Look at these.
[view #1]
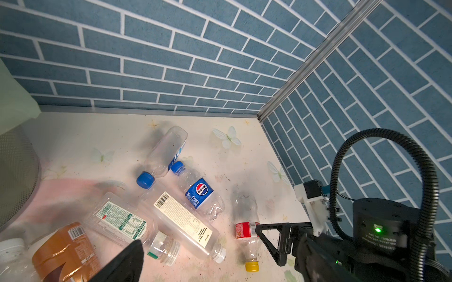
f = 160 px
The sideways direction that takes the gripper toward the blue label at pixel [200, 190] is left.
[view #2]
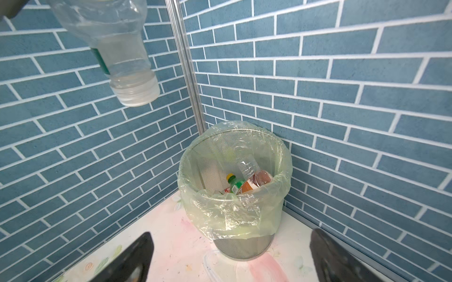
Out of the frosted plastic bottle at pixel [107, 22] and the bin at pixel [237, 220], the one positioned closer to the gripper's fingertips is the frosted plastic bottle.
